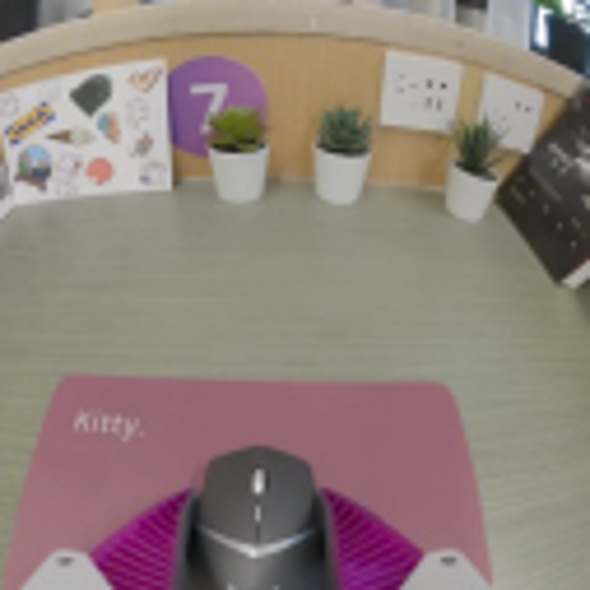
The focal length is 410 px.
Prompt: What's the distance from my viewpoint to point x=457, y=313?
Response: 313 mm

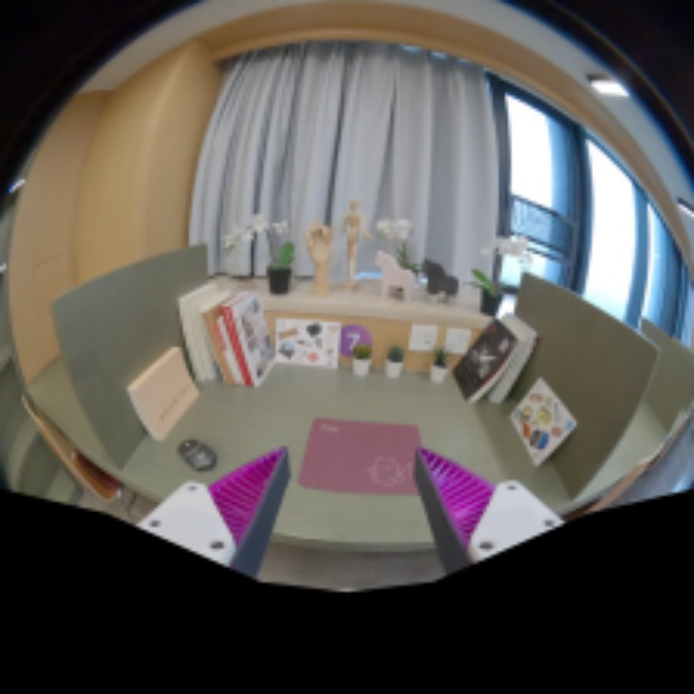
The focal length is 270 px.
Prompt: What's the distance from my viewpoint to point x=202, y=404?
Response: 661 mm

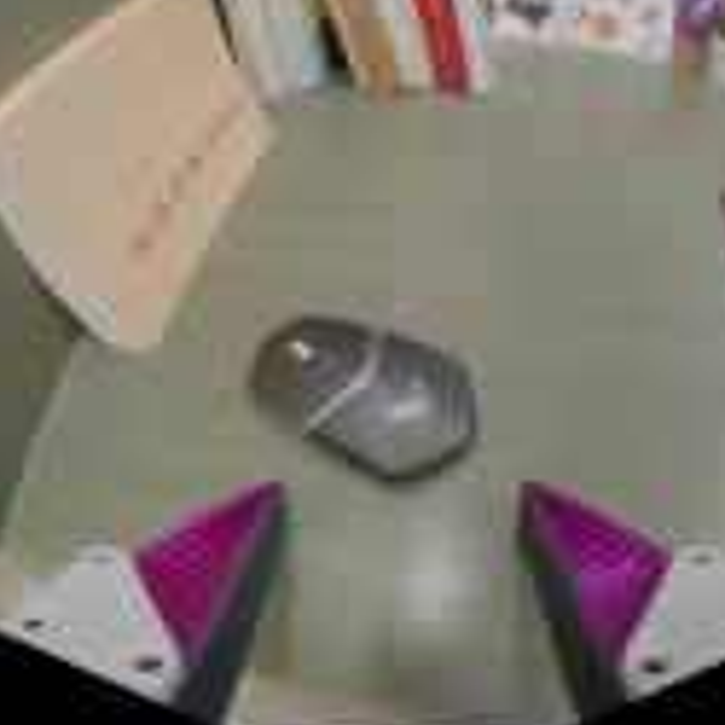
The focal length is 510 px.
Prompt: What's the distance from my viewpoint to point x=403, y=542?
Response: 204 mm

